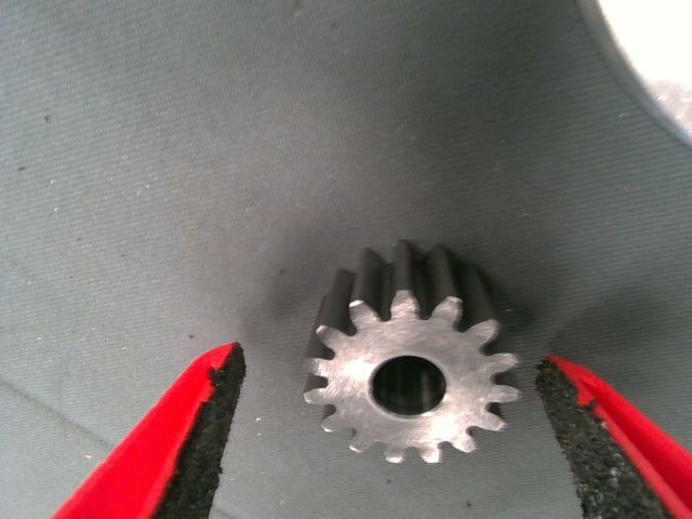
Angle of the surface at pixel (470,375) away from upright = 88 degrees
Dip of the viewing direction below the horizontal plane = 65 degrees
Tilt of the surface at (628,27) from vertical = 89 degrees
